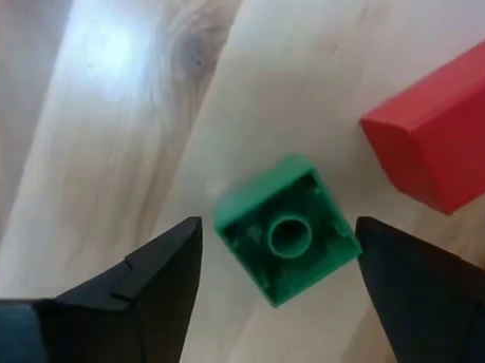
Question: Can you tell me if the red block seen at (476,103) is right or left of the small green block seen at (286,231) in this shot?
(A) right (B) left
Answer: A

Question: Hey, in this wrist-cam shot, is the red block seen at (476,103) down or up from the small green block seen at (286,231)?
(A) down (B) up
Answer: B

